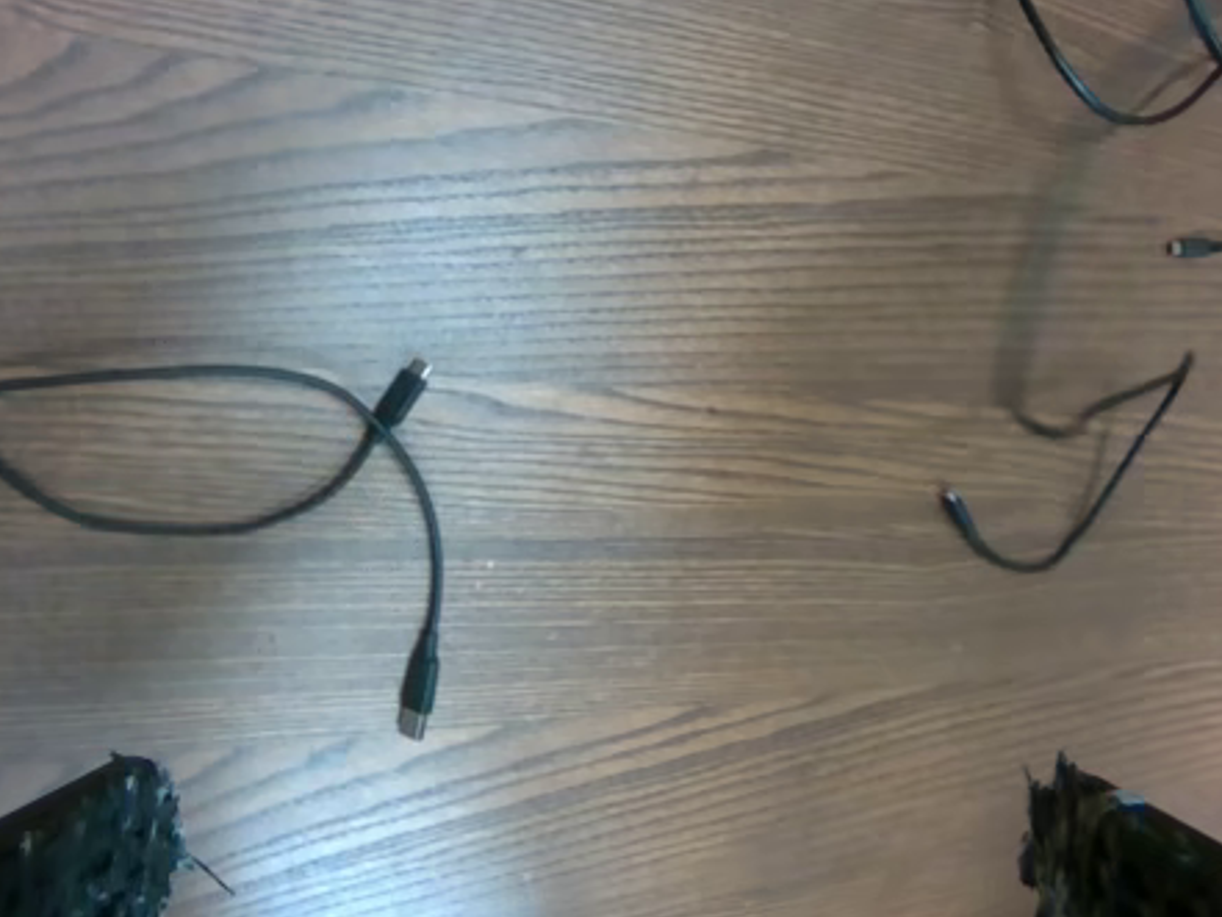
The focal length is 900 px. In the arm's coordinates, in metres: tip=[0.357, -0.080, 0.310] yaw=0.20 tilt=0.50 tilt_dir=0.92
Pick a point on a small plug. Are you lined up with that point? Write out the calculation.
Small plug: pixel (400, 397)
Spot straight below the gripper: (333, 475)
Offset right in the picture ~ 0.028 m
Offset up in the picture ~ 0.033 m
Picture right, in the arm's axes = (cos(yaw), sin(yaw)) = (cos(0.20), sin(0.20)) = (0.980, 0.199)
Picture up, in the arm's axes = (-sin(yaw), cos(yaw)) = (-0.199, 0.980)
Move = offset right * picture right + offset up * picture up = 0.028 * (0.980, 0.199) + 0.033 * (-0.199, 0.980) = (0.021, 0.038) m
Goal = tip + move = (0.357, -0.080) + (0.021, 0.038) = (0.378, -0.042) m
Length of the move = sqrt(0.021**2 + 0.038**2) = 0.043 m
Lined up (within 0.02 m)? 0.043 >= 0.02, so no
